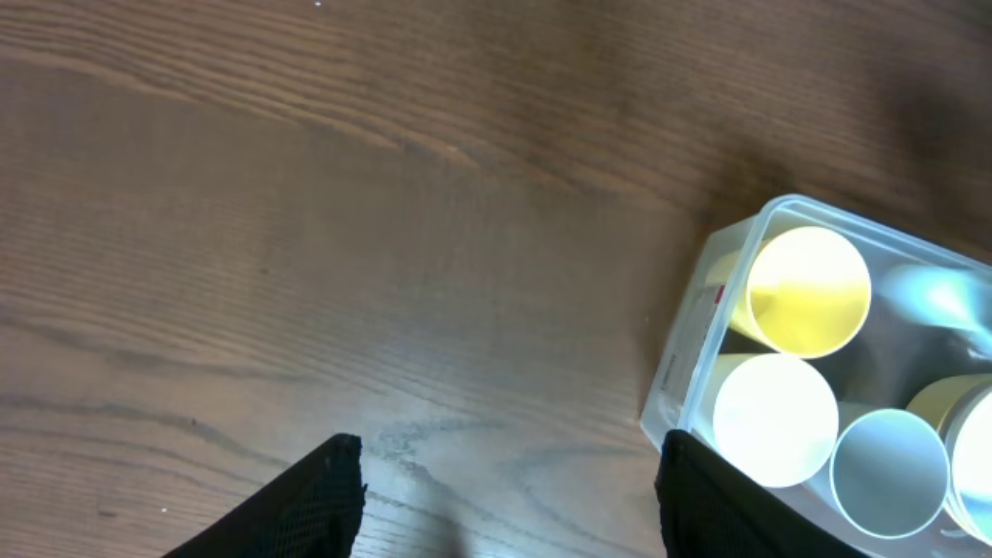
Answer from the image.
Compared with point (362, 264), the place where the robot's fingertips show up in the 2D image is lower.
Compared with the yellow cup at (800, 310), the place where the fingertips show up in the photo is lower.
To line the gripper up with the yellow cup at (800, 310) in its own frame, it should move 19.5 cm to the right and 8.8 cm down.
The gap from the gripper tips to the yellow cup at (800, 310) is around 30.1 cm.
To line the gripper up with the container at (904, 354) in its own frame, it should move 31.4 cm to the right and 15.0 cm down.
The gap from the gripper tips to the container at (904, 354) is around 43.0 cm.
